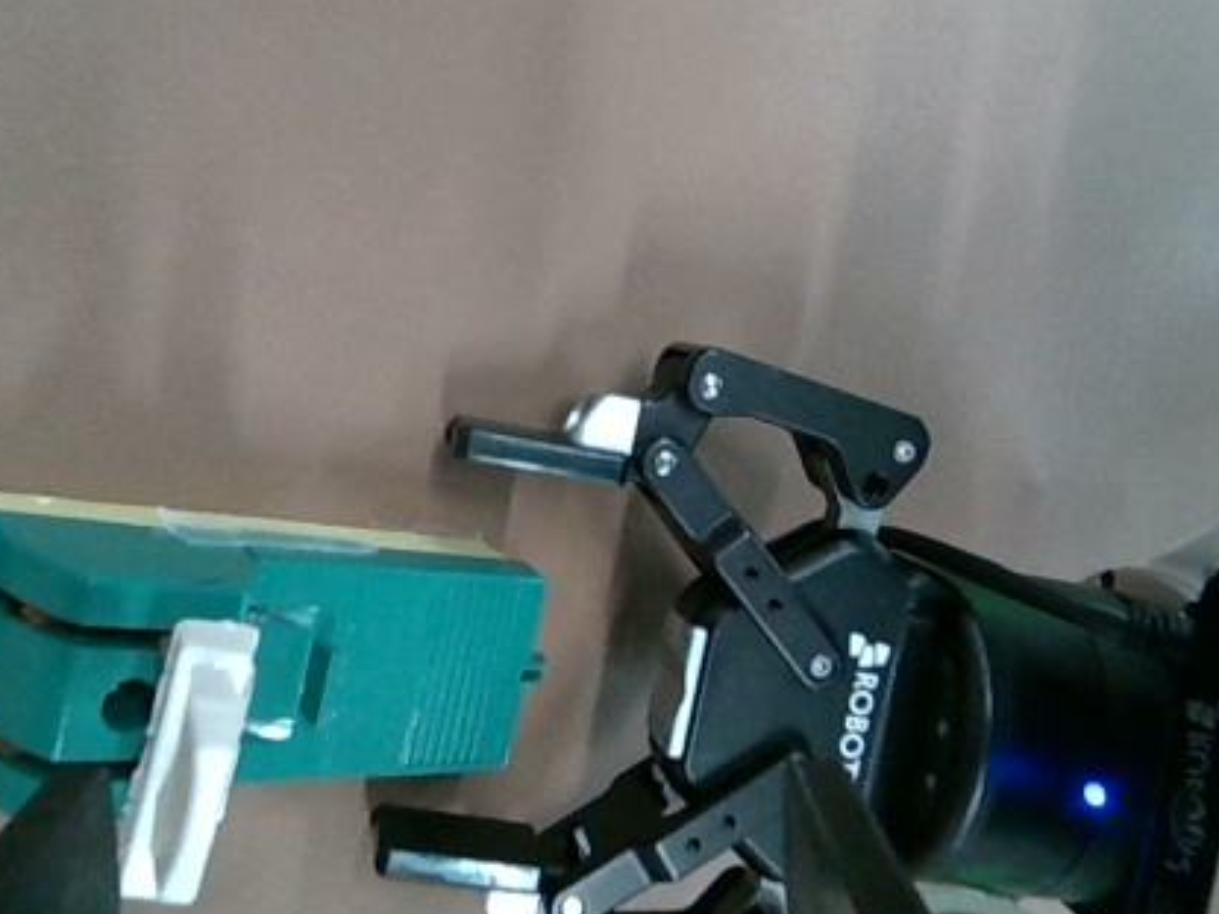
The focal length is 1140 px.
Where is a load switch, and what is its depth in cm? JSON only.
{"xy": [230, 674], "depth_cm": 17.4}
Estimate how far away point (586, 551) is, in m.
0.289
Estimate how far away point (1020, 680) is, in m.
0.240
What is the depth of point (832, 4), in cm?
30.5
